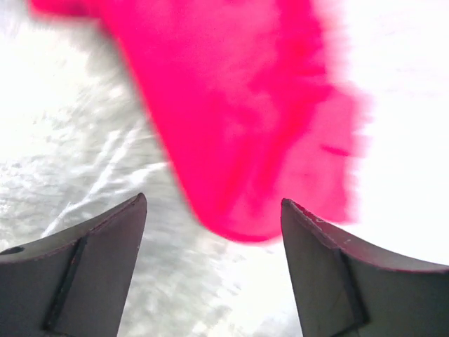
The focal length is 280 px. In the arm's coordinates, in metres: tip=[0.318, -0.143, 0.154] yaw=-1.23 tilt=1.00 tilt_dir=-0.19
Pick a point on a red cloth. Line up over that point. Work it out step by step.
Red cloth: at (255, 124)
Where the gripper would land: (128, 181)
Gap right in the picture ~ 0.146 m
Gap up in the picture ~ 0.061 m
Picture right, in the arm's axes = (cos(yaw), sin(yaw)) = (cos(-1.23), sin(-1.23)) = (0.334, -0.942)
Picture up, in the arm's axes = (-sin(yaw), cos(yaw)) = (0.942, 0.334)
Move = gap right * picture right + gap up * picture up = 0.146 * (0.334, -0.942) + 0.061 * (0.942, 0.334) = (0.106, -0.117) m
New position = tip + move = (0.318, -0.143) + (0.106, -0.117) = (0.424, -0.260) m
Length of the move = sqrt(0.106**2 + (-0.117)**2) = 0.158 m
Lined up before moving (within 0.02 m)? 0.158 >= 0.02, so no
